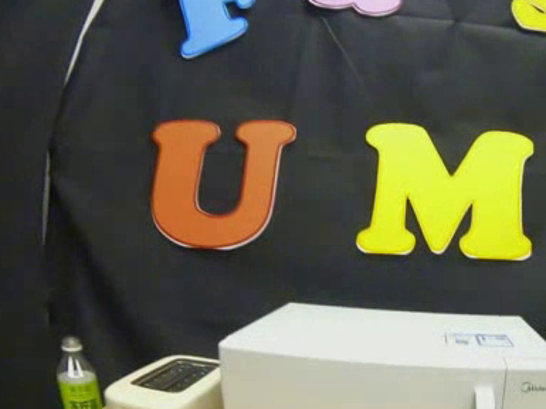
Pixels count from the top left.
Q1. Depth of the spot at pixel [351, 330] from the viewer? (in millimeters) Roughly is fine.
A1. 569

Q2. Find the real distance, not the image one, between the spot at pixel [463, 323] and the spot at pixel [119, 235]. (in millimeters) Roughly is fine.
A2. 712

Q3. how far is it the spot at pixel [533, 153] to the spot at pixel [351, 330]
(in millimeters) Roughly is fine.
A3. 552

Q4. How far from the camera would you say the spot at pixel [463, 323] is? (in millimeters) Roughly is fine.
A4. 600

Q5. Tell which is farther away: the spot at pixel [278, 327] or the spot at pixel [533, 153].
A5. spot at pixel [533, 153]

